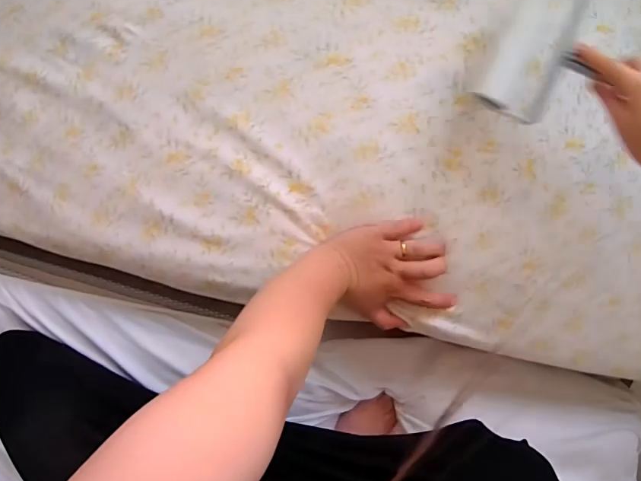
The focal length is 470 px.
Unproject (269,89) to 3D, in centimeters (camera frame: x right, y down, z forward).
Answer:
(-5.5, -16.2, 47.9)

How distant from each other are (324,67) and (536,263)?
328 mm

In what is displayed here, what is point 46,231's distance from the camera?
524mm

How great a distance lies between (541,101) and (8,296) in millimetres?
749

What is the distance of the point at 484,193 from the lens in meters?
0.493

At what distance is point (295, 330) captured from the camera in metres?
0.345

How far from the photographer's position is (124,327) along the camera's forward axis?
598mm

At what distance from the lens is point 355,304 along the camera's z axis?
0.528 metres

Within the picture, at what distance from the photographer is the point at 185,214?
51.2 cm

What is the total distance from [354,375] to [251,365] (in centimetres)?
38.2

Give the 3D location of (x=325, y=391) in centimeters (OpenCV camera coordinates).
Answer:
(0.6, 21.5, 64.1)

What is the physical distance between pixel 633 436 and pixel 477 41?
2.283 feet

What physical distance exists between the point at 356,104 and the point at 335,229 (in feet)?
0.465

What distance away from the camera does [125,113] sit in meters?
0.485

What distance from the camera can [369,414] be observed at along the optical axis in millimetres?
688

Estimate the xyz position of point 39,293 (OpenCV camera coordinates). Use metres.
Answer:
(-0.420, 0.071, 0.599)

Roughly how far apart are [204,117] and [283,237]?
0.528ft

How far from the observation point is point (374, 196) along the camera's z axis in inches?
20.03
